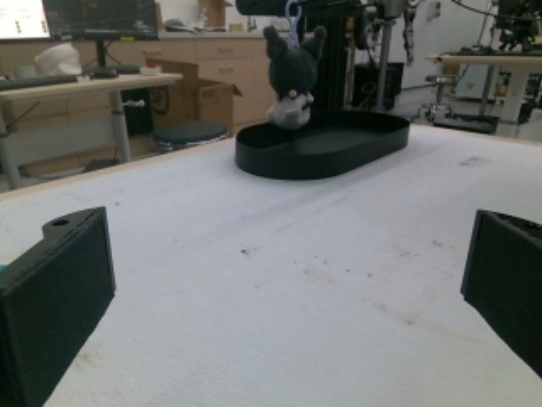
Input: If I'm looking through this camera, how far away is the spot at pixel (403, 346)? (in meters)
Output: ~0.190 m
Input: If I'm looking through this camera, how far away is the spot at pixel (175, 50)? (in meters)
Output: ~2.577 m
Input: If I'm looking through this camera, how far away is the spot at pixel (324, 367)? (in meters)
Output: ~0.177 m
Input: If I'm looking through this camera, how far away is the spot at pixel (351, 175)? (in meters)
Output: ~0.422 m
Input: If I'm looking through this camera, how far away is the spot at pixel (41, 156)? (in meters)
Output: ~1.693 m
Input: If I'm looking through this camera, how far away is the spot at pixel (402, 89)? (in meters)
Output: ~4.425 m
